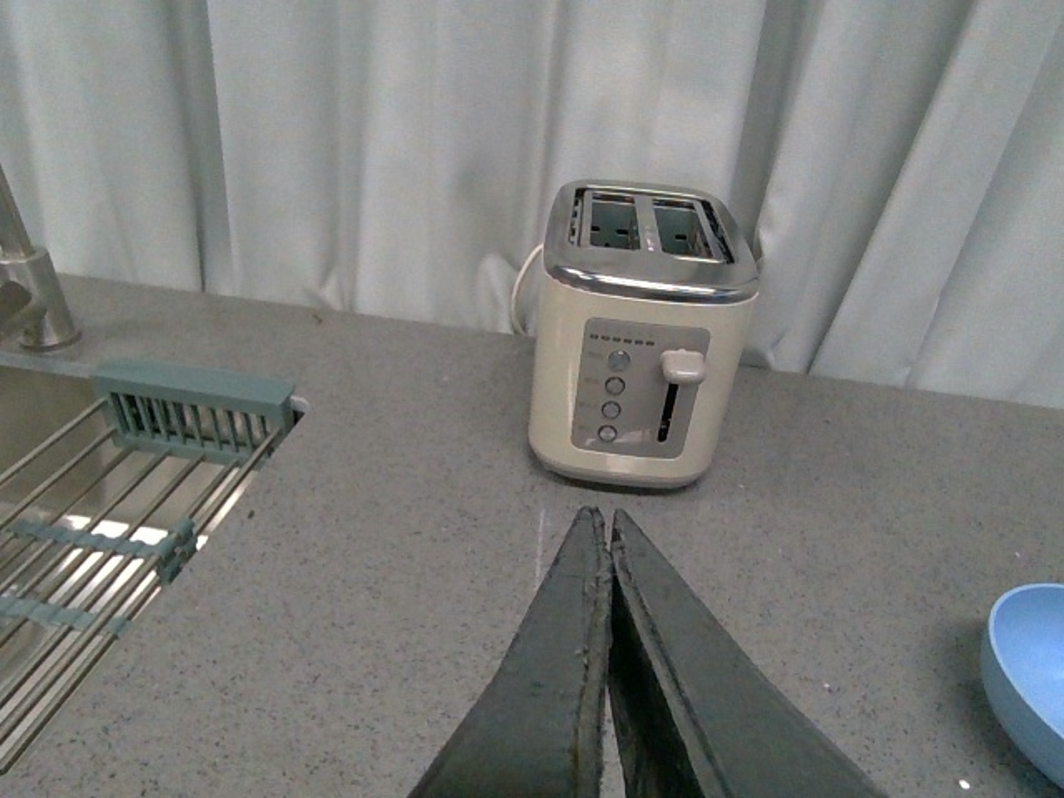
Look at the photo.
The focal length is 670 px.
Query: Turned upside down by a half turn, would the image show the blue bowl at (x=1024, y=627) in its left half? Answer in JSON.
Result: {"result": "yes"}
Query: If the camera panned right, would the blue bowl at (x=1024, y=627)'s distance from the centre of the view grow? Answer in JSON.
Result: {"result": "no"}
